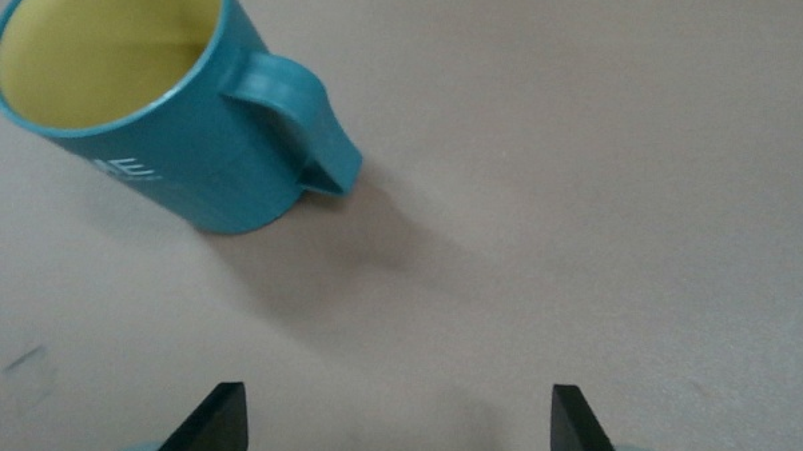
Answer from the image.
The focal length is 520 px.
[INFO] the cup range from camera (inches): 8.7
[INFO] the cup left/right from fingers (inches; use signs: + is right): -4.4
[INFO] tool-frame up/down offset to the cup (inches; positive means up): 4.6
